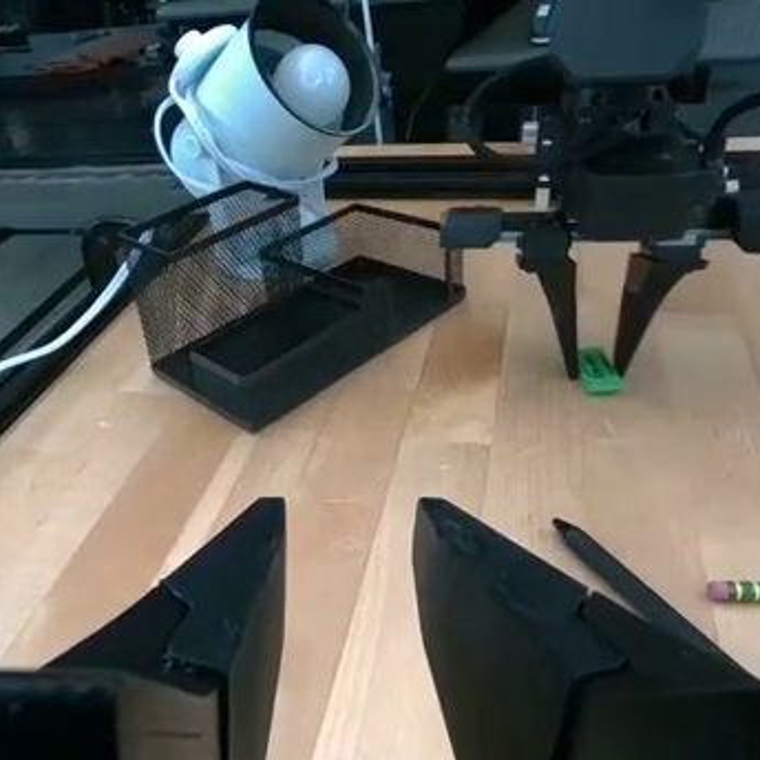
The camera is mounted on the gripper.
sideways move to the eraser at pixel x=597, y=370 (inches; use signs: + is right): 6.7
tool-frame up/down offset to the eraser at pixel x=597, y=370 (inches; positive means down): 2.7
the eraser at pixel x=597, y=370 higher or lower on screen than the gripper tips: higher
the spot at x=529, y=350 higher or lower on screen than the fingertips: higher
